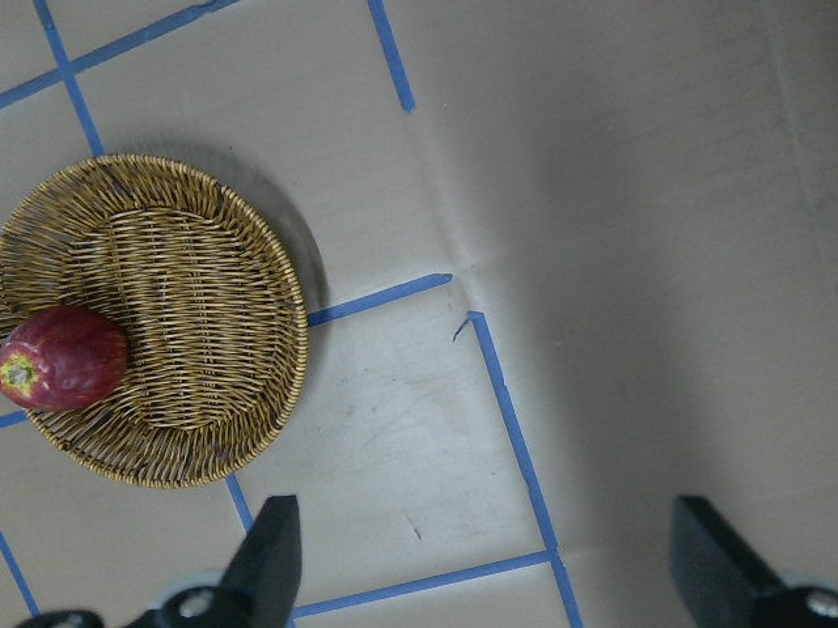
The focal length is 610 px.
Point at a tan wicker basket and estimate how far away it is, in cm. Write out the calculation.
Pixel: (135, 238)
Edges: (153, 157), (153, 486)
Apparent span = 486 - 157 = 329 px
Physical span ≈ 25.0 cm
Distance = focal length · physical span / apparent span = 610 · 25.0 / 329 = 46.4 cm
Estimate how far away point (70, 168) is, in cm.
42.8
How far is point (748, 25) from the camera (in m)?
0.396
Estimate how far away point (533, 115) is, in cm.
42.3
